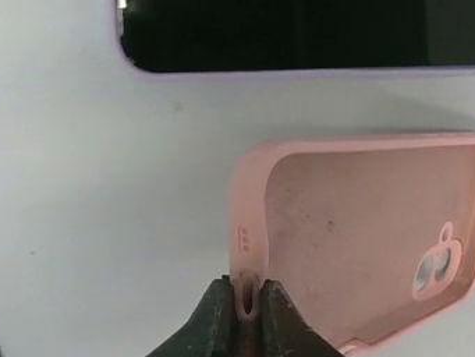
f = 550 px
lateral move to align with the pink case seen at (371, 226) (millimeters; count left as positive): -45
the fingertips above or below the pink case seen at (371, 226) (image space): below
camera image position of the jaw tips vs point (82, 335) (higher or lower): higher
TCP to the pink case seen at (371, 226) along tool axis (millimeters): 44
